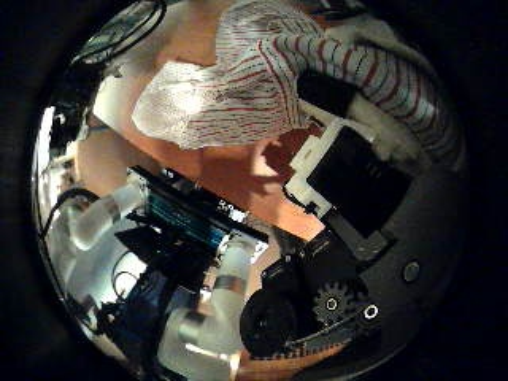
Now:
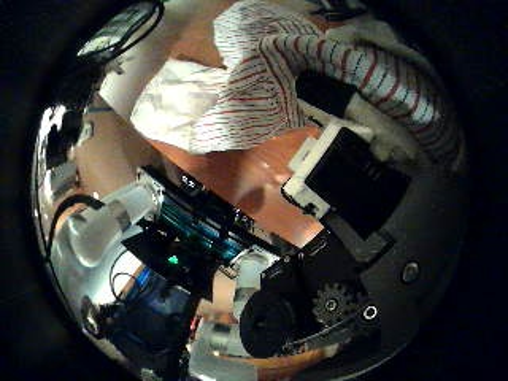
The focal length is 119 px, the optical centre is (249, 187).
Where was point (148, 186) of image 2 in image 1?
[136, 183]
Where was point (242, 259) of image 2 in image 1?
[226, 247]
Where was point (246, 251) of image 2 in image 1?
[228, 237]
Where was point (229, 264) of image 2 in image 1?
[216, 254]
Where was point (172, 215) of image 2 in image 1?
[159, 208]
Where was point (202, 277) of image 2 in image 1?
[190, 268]
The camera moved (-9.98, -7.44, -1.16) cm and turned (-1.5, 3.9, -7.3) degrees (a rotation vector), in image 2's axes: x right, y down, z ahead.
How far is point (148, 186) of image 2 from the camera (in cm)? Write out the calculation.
Same point in image 1: (136, 183)
Lens distortion: too large to triangulate
Depth by eye ≈ 32.3 cm
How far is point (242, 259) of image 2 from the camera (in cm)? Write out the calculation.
Same point in image 1: (226, 247)
Lens distortion: too large to triangulate
Depth by eye ≈ 38.8 cm
